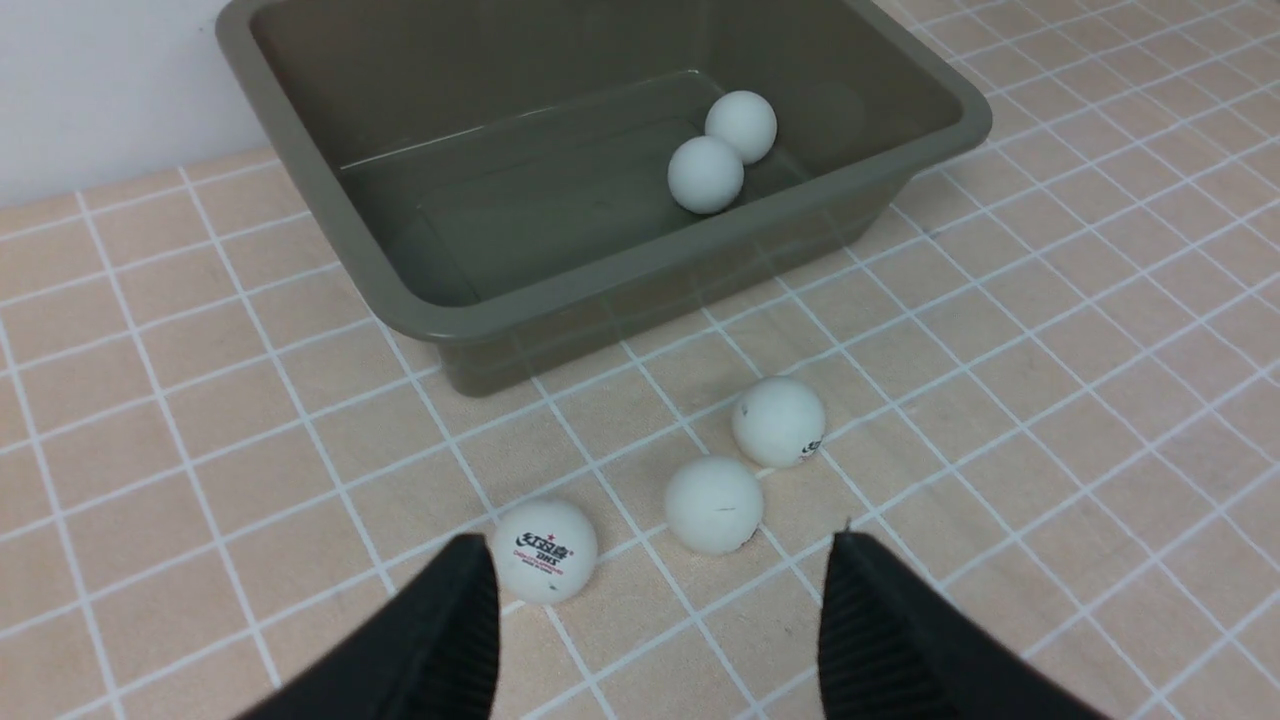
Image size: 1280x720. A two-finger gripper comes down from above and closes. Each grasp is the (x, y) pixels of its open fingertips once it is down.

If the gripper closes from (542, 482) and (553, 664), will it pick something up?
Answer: No

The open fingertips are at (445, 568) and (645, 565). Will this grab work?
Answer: Yes

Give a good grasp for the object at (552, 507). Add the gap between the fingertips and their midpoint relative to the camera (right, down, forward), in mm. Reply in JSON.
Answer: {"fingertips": [[470, 557], [621, 574]], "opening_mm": 57, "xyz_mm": [-36, 73, 339]}

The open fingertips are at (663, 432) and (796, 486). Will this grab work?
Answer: No

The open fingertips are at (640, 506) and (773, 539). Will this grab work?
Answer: Yes

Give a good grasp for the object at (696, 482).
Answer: [[636, 492], [778, 548]]

